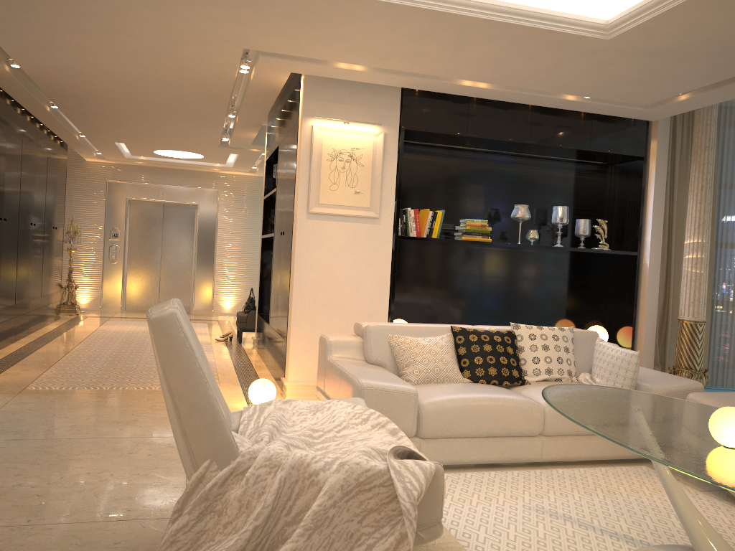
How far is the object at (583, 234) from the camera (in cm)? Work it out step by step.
Edge pixels: (583, 218), (581, 248)
Real size ≈ 29.7 cm
Apparent size = √((583 − 581)² + (248 − 218)²) = 30 px
Focal length ≈ 640 px
Depth = focal length × real size ÷ apparent size = 640 × 29.7 ÷ 30 = 633.6 cm
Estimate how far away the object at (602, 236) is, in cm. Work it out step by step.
Edge pixels: (601, 219), (600, 249)
Real size ≈ 29.0 cm
Apparent size = √((601 − 600)² + (249 − 219)²) = 30 px
Depth = focal length × real size ÷ apparent size = 640 × 29.0 ÷ 30 = 618.7 cm
